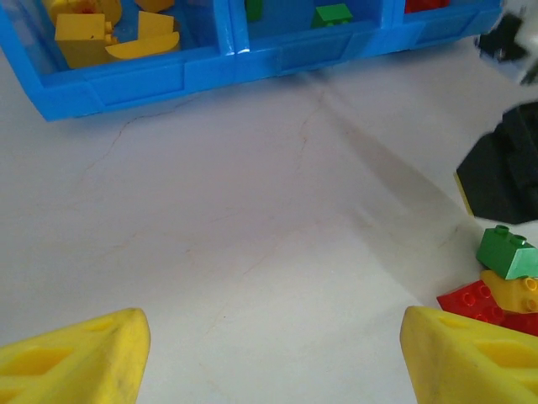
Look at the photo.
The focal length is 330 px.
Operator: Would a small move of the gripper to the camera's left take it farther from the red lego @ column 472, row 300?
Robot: yes
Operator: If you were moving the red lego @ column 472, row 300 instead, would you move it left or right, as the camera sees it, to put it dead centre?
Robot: left
